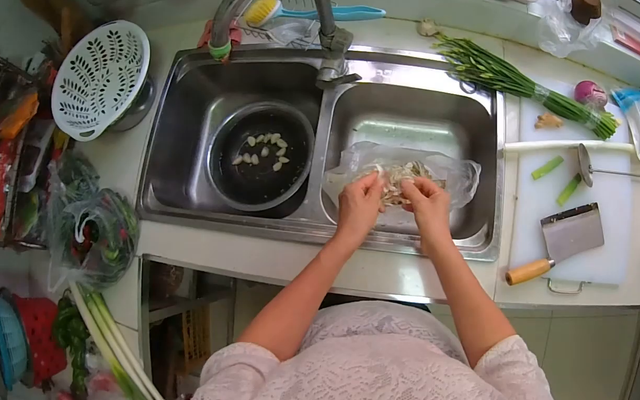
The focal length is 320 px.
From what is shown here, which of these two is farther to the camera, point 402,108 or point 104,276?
point 402,108

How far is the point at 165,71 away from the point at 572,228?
101.6 centimetres

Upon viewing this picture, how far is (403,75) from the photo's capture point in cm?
64.2

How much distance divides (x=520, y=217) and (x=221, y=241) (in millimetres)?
596

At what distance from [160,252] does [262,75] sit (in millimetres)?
519

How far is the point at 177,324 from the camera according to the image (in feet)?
3.746

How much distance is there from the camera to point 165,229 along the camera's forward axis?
25.69 inches

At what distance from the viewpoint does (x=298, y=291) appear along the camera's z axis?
40.7 centimetres

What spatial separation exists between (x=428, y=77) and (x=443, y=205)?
1.069 ft

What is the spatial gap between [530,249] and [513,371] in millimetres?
302

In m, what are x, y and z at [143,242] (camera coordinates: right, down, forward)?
(-0.406, 0.087, 0.645)

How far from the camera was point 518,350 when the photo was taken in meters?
0.314

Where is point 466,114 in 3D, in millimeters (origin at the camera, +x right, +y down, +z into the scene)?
(322, -199, 655)

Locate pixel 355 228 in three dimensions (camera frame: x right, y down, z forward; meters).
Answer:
(0.049, 0.039, 0.443)

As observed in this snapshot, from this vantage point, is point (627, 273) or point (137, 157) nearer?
point (627, 273)

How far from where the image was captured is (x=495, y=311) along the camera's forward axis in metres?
0.367

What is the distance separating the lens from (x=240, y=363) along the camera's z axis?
30.6 centimetres

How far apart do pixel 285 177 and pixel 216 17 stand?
1.616 ft

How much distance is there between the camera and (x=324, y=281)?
42.5cm

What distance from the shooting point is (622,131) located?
49.1 centimetres
